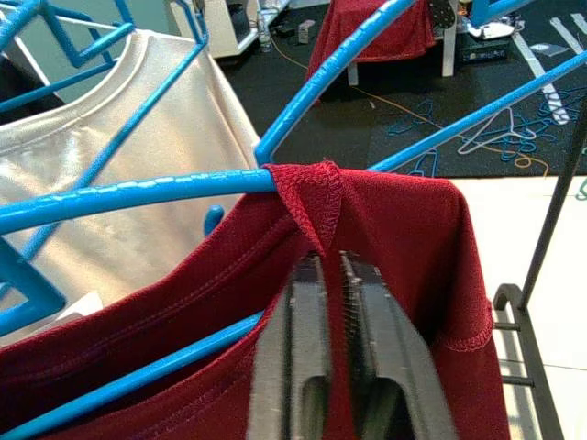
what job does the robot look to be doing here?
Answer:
It seems to be handling a garment on a hanger, either putting it on or taking it off.
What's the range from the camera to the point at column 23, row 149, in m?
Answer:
Around 0.300 metres.
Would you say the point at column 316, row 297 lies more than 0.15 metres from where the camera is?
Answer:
no
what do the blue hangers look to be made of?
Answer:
They look like glossy blue plastic or plastic-coated wire.
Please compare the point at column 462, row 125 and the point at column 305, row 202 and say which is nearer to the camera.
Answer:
The closer one is the point at column 305, row 202.
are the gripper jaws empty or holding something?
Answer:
They're pinching a bit of the dark red fabric.
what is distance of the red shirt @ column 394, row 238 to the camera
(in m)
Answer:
Close to 0.121 metres.
